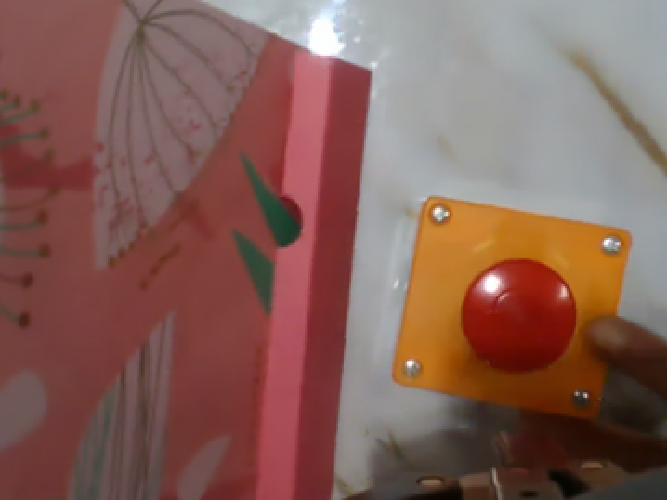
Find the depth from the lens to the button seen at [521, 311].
14.1 inches
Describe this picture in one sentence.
A red push button on an orange square base with a screw in each corner sits on a pale marbled surface, next to a pink box-like object with a floral pattern.
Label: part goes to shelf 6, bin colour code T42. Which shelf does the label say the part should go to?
Shelf 6
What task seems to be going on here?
A gripper seems to be getting ready to press or move a push button.
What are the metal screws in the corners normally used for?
Fastening parts together
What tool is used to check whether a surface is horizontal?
A spirit level
